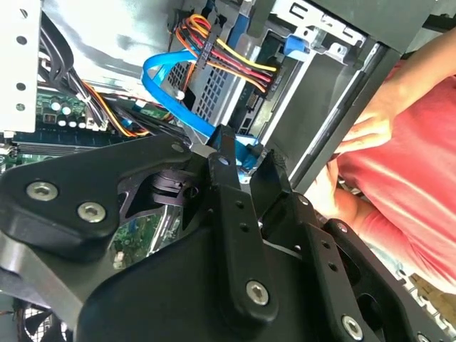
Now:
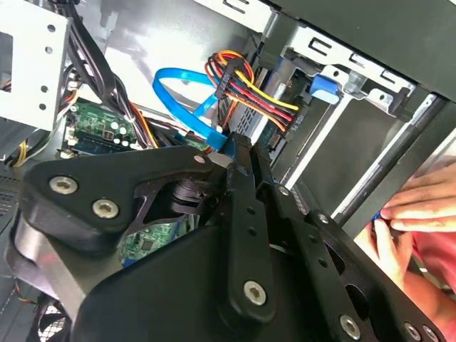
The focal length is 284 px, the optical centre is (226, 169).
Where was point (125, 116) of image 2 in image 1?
[79, 95]
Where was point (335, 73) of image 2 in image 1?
[305, 33]
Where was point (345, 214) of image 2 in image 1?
[313, 155]
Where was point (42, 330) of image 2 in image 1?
[32, 334]
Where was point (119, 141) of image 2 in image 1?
[65, 123]
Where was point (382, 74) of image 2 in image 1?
[344, 30]
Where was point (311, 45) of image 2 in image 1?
[291, 10]
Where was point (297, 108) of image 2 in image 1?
[275, 69]
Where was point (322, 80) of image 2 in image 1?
[295, 41]
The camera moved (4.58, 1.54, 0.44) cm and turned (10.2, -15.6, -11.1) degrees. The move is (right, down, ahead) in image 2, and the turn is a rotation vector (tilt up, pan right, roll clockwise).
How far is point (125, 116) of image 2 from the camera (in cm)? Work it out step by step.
Same point in image 1: (79, 95)
Lens distortion: small
Corrected for the turn = (79, 95) rotated by (-10.2, 15.6, 11.1) degrees = (180, 135)
Disparity in x = 180 - 125 = 55 px
Pixels from centre = 180 - 226 = -46 px
Depth = (focal length × move right - pixels from centre × move ahead) / disparity = (284 × 4.58 - (-46) × 0.44) / 55 = (1300.72 - (-20.24)) / 55 = 1320.96 / 55 = 24.0 cm
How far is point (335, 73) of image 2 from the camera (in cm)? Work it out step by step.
Same point in image 1: (305, 33)
Lens distortion: small
Corrected for the turn = (305, 33) rotated by (-10.2, 15.6, 11.1) degrees = (411, 104)
Disparity in x = 411 - 335 = 76 px
Pixels from centre = 411 - 226 = 185 px
Depth = (focal length × move right - pixels from centre × move ahead) / disparity = (284 × 4.58 - 185 × 0.44) / 76 = (1300.72 - 81.4) / 76 = 1219.32 / 76 = 16.0 cm
